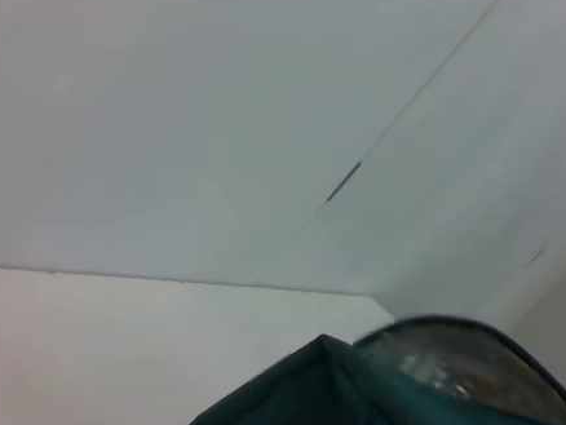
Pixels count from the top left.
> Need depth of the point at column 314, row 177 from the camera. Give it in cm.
Its depth is about 61.0cm.
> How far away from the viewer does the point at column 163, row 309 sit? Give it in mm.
543mm or so.
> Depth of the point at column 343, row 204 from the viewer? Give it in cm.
Depth: 67.7cm.
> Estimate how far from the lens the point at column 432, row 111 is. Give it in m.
Approximately 0.661m.
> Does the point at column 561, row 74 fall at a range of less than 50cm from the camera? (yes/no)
no
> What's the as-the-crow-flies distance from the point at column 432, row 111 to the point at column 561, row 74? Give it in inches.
Roughly 8.1in.
